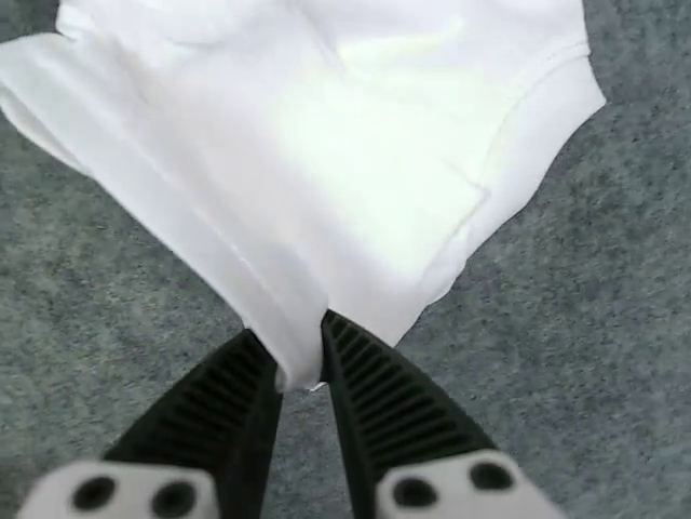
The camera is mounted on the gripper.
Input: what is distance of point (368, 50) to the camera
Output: 148 mm.
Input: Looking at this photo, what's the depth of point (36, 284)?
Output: 179 mm.
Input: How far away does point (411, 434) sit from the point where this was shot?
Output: 88 mm.
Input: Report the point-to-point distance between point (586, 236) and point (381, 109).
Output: 103 mm.
